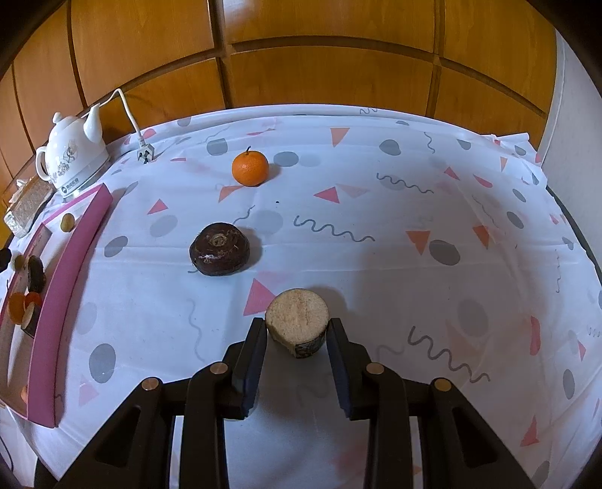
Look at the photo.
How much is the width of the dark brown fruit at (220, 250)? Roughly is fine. ~4 centimeters
